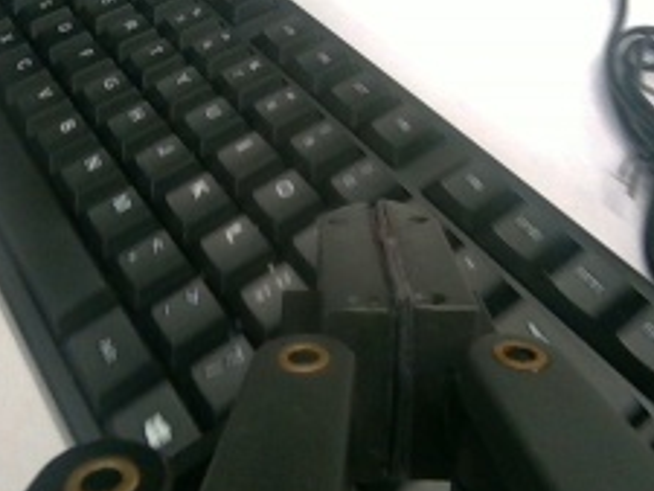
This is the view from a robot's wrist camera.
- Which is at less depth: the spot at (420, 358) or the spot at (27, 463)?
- The spot at (420, 358)
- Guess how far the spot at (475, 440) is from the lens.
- 0.074 m
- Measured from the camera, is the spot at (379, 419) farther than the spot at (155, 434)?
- No
